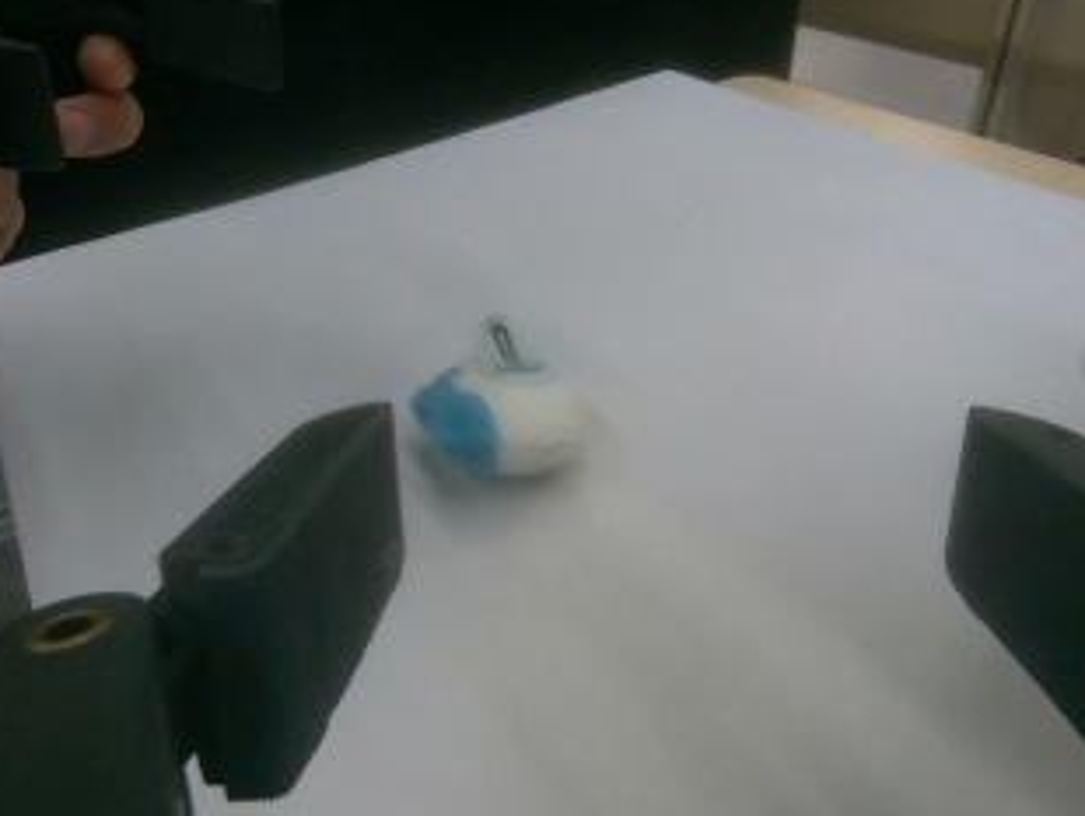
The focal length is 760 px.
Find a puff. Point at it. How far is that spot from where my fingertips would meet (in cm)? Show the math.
Where the fingertips would meet: at (664, 454), depth ≈ 11.2 cm
Puff: at (498, 415), depth ≈ 24.7 cm
Ahead = object depth − fingertip depth = 24.7 − 11.2 = 13.5 cm
Right of the fingertips ≈ -4.3 cm
Down from the fingertips ≈ -0.3 cm
Straight-line distance = √(ahead² + right² + down²) = √(13.5² + (-4.3)² + (-0.3)²) = 14.2 cm
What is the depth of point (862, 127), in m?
0.558
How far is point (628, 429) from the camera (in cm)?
29.1
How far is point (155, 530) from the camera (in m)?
0.263
